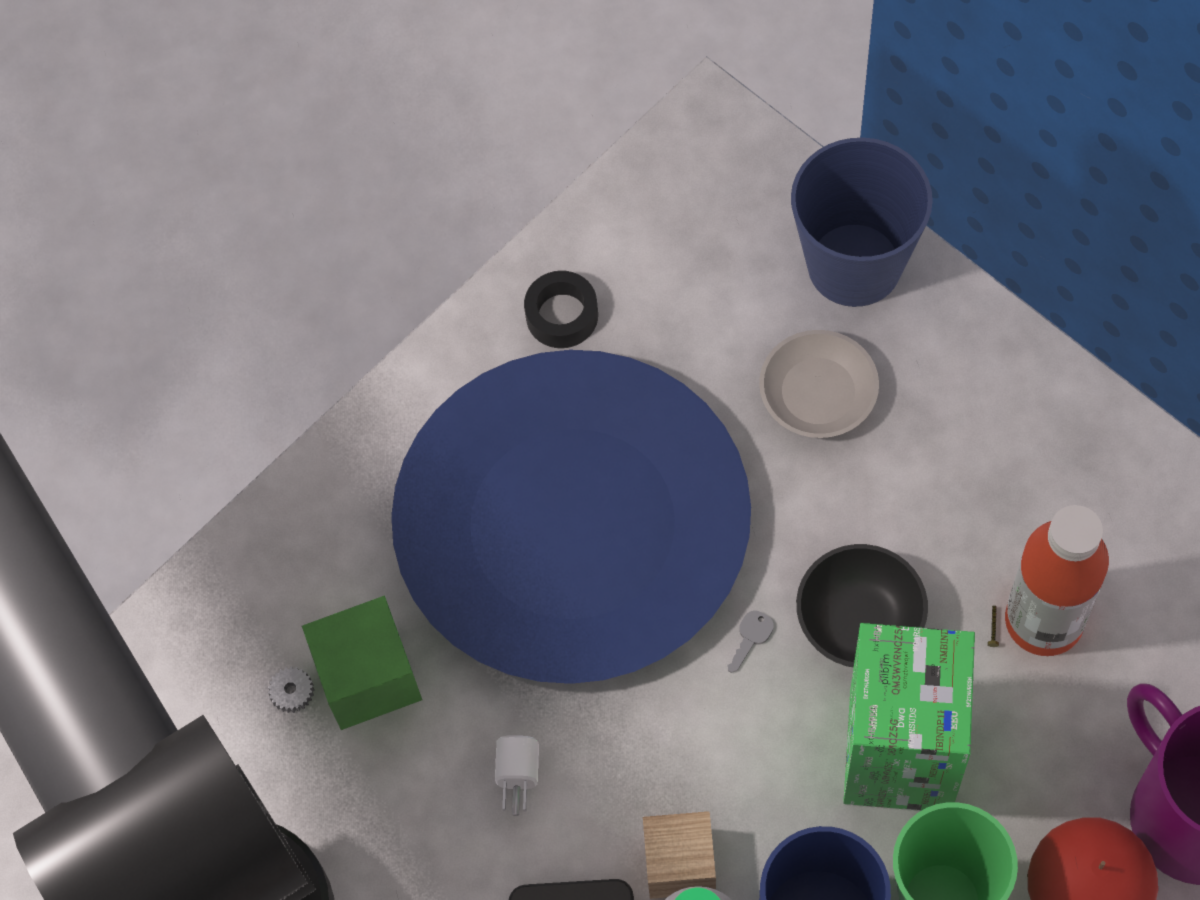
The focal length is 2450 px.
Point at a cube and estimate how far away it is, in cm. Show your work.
Pixel: (361, 663)
Edges: (342, 611), (380, 715)
Apparent span = sqrt((380 - 342)^2 + (715 - 611)^2) = 111 px
Actual span ≈ 7.2 cm
Depth = focal length * actual span / apparent span = 2450 * 7.2 / 111 = 158.9 cm
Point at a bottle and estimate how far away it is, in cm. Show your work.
Pixel: (1057, 582)
Edges: (1019, 564), (1097, 595)
Apparent span = sqrt((1097 - 1019)^2 + (595 - 564)^2) = 84 px
Actual span ≈ 5.0 cm
Depth = focal length * actual span / apparent span = 2450 * 5.0 / 84 = 145.8 cm
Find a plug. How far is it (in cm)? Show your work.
Pixel: (516, 767)
Edges: (517, 736), (517, 815)
Apparent span = 815 - 736 = 79 px
Actual span ≈ 4.9 cm
Depth = focal length * actual span / apparent span = 2450 * 4.9 / 79 = 152.0 cm
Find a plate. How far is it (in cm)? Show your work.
Pixel: (571, 516)
Edges: (392, 534), (749, 498)
Apparent span = sqrt((749 - 392)^2 + (534 - 498)^2) = 359 px
Actual span ≈ 23.1 cm
Depth = focal length * actual span / apparent span = 2450 * 23.1 / 359 = 157.6 cm
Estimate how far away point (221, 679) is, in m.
1.568
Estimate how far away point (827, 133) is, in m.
2.703
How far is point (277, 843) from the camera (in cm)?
100.9
